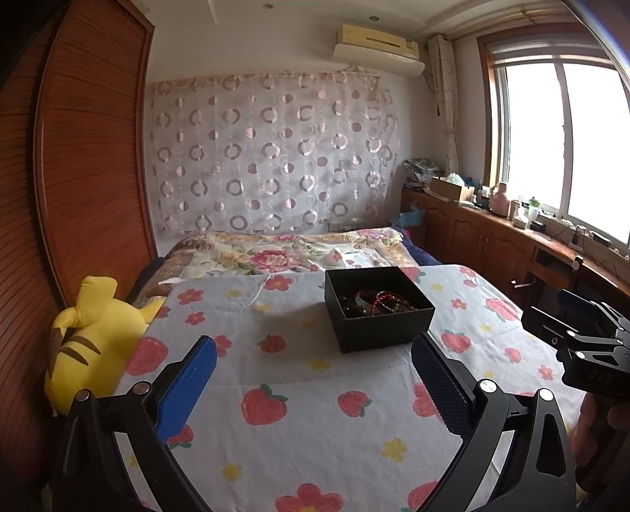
Distance of the point at (490, 196) from the lens? (in feet) Answer in JSON.
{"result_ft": 4.7}
I need to know: is the point at (123, 201) over 1 foot from the camera? Answer in JSON.
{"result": true}
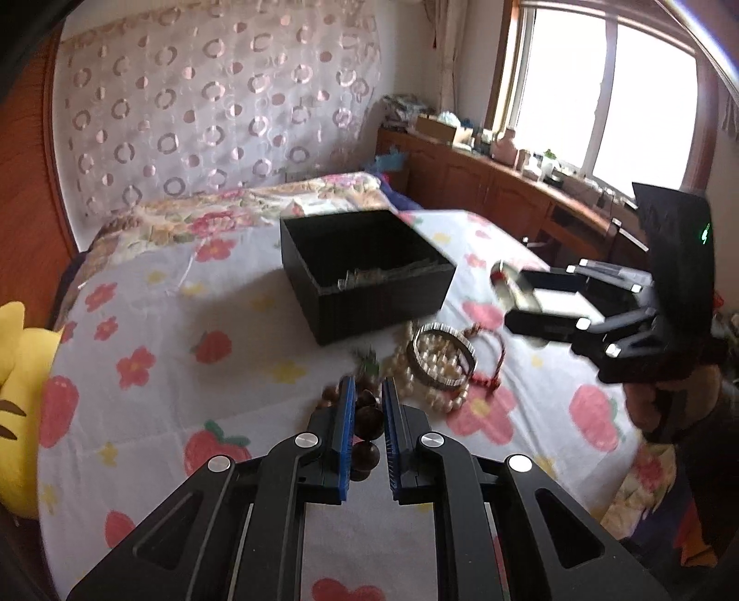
Distance of the point at (136, 215) from the lens? (in feet) Answer in JSON.
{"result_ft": 2.7}
I need to know: is the point at (565, 196) over 2 feet from the camera? Answer in JSON.
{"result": true}
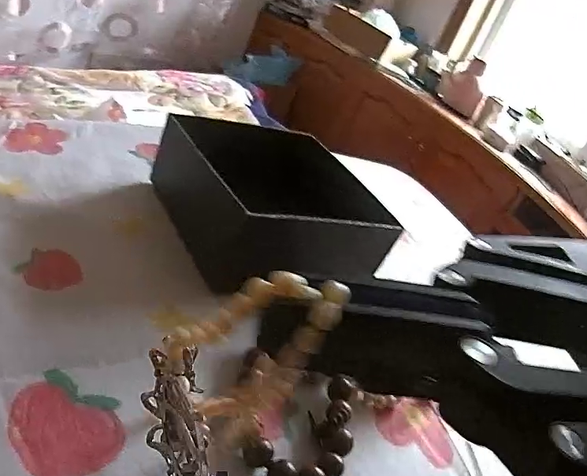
Distance of the point at (297, 283) from the lens? (in feet) Answer in JSON.
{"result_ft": 0.4}
I need to know: is the point at (232, 282) over 2 feet from the camera? Answer in JSON.
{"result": false}
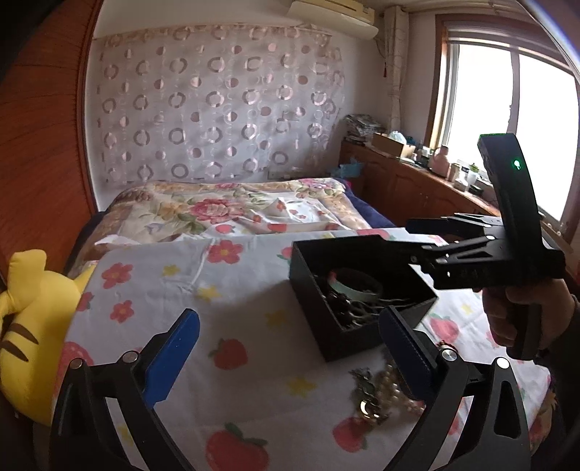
Distance of the point at (243, 181) from the lens? (in feet) Answer in JSON.
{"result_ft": 6.6}
I need to know: is the point at (144, 90) over 2 feet from the camera? Answer in JSON.
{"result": true}
